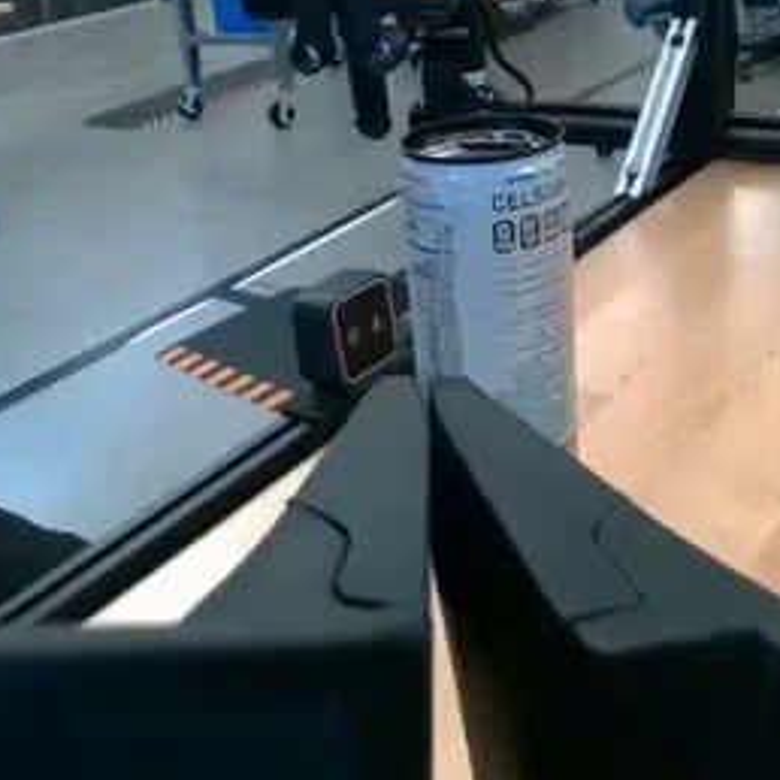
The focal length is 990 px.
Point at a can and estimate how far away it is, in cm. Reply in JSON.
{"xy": [488, 191], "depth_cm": 30.9}
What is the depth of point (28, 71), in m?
5.185
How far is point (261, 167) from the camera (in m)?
3.511
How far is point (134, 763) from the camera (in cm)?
3.6
